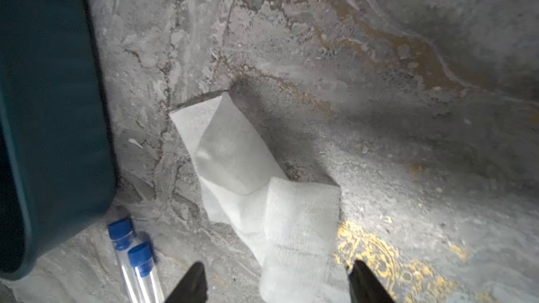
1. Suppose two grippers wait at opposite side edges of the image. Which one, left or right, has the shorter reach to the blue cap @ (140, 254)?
Left.
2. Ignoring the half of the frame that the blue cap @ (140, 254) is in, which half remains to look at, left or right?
Right.
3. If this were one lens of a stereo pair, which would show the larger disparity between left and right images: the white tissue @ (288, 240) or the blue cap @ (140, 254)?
The white tissue.
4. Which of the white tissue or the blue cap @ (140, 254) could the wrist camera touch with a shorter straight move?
The white tissue.
